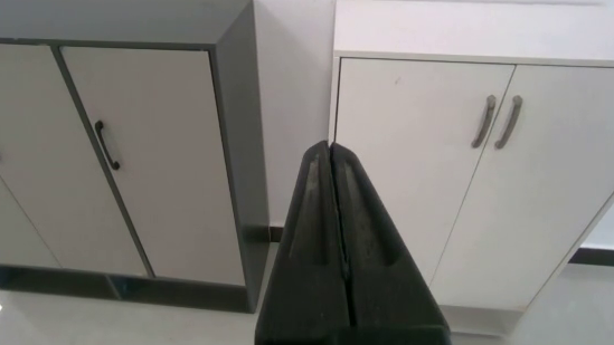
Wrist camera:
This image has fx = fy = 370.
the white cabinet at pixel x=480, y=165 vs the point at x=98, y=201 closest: the white cabinet at pixel x=480, y=165
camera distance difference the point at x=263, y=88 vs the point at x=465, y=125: 28 cm
